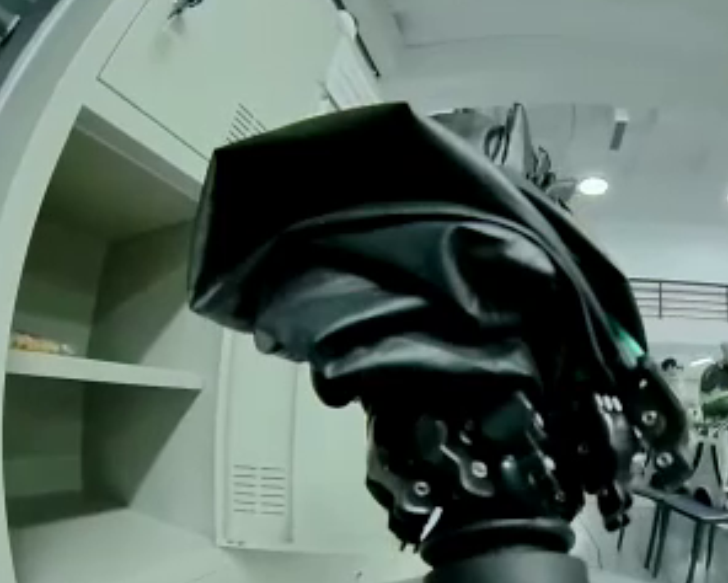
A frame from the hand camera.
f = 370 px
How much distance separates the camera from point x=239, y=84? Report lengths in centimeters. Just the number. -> 50.8
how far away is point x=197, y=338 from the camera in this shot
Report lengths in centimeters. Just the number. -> 51.8
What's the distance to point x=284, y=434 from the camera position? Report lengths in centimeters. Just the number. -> 44.8
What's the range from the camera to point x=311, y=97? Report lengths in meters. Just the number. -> 0.652
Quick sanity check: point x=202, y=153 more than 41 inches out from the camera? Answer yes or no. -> no
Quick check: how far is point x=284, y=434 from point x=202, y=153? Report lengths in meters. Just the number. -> 0.350
